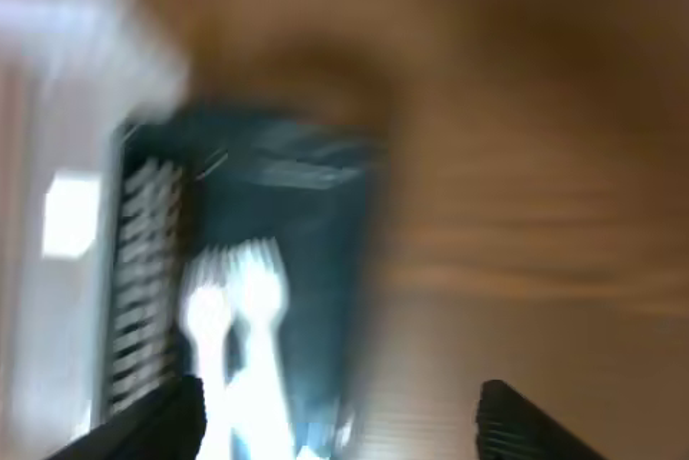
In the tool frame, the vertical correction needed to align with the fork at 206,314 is 9 cm down.
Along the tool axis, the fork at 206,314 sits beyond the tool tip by 17 cm.
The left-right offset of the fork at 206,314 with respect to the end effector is 8 cm to the left.
